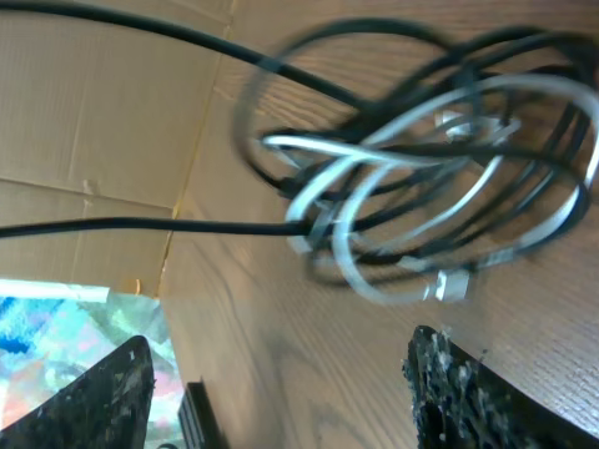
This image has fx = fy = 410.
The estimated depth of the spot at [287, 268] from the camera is forty-two centimetres.
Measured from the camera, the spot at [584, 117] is twenty-one centimetres away.
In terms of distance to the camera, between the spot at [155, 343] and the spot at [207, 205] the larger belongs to the spot at [155, 343].
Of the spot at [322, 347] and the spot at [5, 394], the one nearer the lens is the spot at [322, 347].
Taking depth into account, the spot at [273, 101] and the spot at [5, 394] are eighty-six centimetres apart.
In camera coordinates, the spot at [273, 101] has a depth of fifty-two centimetres.
